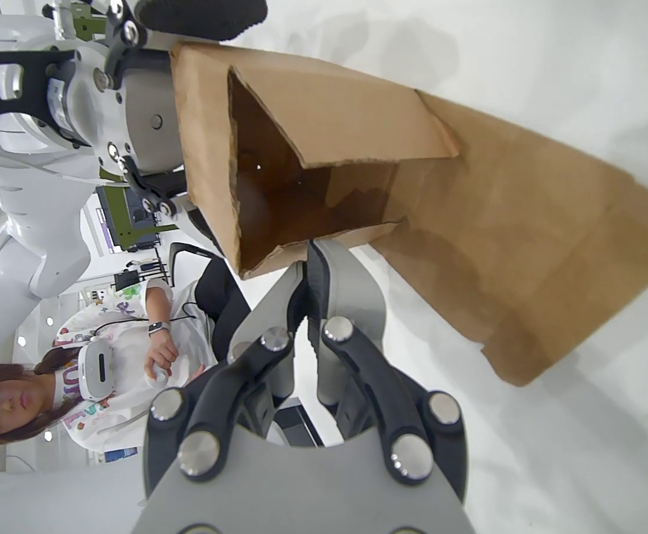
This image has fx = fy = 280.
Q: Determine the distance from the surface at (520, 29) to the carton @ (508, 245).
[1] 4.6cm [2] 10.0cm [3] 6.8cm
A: [3]
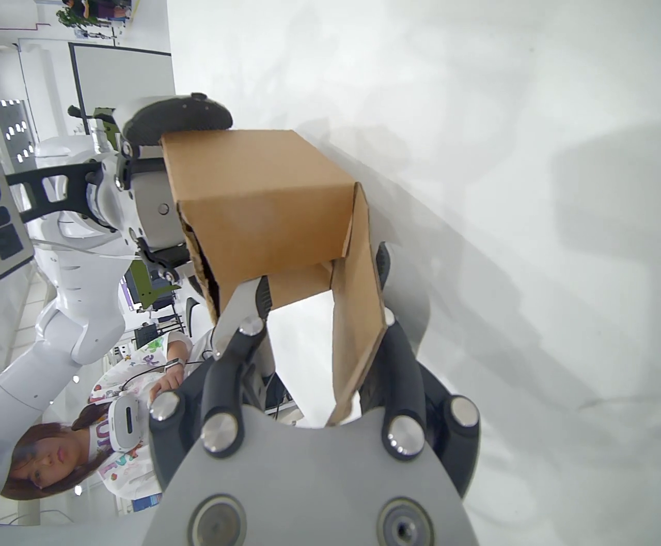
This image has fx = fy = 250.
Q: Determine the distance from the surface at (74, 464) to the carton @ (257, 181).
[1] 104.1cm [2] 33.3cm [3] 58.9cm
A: [1]
